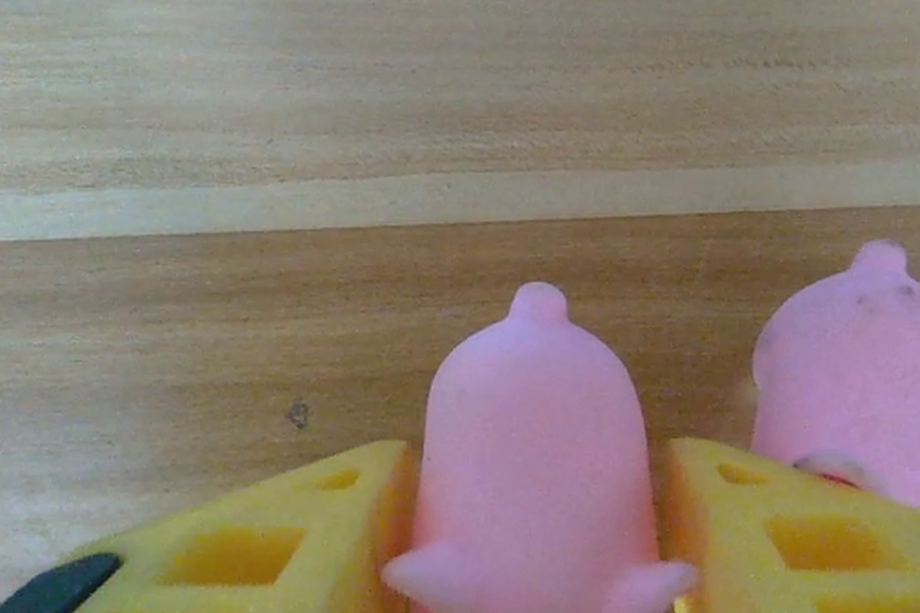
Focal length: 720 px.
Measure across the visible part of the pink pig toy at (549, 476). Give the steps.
Actual size ≈ 2.7 cm
Edges: (415, 521), (646, 444)
Apparent size = √((646 − 415)² + (521 − 444)²) = 243 px
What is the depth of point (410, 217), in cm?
12.1
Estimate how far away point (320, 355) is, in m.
0.108
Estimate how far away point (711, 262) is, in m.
0.121
